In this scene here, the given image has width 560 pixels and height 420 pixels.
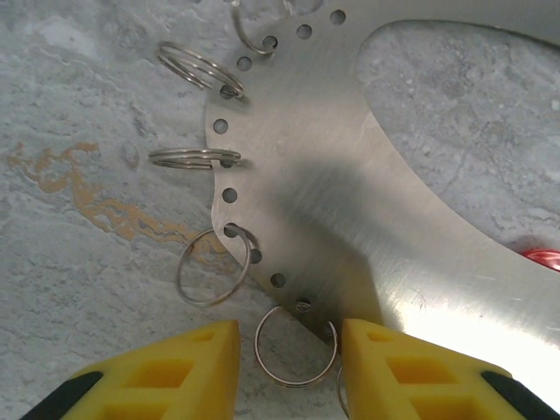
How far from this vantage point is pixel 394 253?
97mm

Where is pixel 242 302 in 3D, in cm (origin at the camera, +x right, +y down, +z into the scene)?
(-1.2, 2.7, 10.1)

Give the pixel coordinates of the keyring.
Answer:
[248,269]

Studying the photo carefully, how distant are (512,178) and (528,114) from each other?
1.8cm

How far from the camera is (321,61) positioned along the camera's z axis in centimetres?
9.5

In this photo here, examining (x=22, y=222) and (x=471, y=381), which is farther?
(x=22, y=222)

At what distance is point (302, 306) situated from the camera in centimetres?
10.0

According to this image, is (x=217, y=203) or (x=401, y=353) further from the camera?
(x=217, y=203)

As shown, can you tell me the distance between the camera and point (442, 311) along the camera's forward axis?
97mm

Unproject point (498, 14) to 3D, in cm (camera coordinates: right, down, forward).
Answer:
(5.9, -5.4, 9.3)

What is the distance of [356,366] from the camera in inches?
2.91

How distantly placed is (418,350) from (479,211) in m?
0.047

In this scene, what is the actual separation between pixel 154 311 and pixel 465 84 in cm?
11.1

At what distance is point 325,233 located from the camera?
0.319 ft

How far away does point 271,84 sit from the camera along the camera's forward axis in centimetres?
9.6

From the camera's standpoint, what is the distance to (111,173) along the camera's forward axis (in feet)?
0.327

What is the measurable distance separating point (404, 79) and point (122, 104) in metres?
0.081
